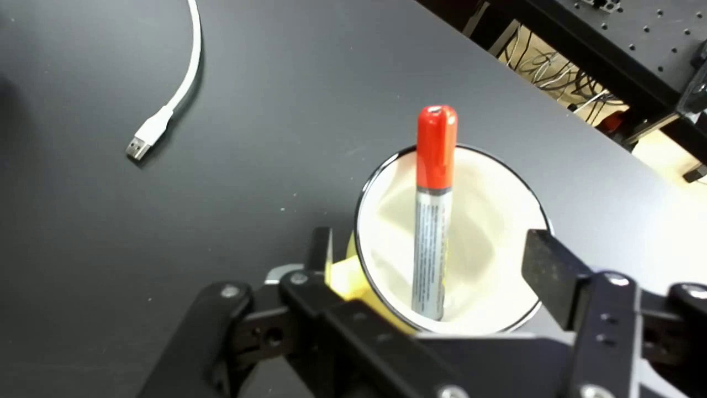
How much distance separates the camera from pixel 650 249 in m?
0.296

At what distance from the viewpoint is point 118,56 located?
292 mm

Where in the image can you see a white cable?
[185, 77]

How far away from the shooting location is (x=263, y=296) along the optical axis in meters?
0.119

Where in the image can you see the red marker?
(432, 237)

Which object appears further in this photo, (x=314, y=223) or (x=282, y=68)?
(x=282, y=68)

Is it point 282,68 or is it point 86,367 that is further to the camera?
point 282,68

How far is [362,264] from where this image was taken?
6.81 inches

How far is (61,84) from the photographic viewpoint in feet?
0.915

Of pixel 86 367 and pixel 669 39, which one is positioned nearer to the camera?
pixel 86 367

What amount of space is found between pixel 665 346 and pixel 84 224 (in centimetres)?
29.1

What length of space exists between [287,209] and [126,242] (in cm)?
10.0

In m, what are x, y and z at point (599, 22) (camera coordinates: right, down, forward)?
(0.220, -0.162, 0.367)

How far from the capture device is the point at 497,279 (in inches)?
7.13

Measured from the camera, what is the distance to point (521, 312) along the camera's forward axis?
0.572 feet

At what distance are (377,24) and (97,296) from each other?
278 mm

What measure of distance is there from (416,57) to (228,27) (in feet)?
0.486

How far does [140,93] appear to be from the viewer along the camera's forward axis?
284 millimetres

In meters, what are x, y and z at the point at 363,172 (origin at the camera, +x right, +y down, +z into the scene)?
(0.005, -0.020, 0.286)
